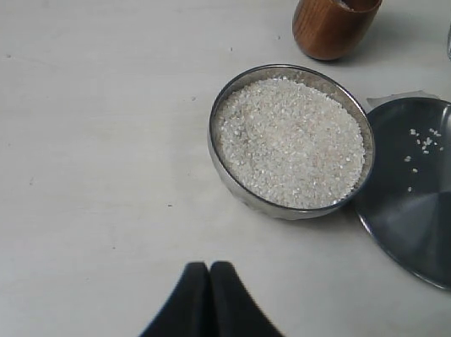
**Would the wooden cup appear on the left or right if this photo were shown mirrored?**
left

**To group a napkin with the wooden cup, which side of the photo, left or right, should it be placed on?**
right

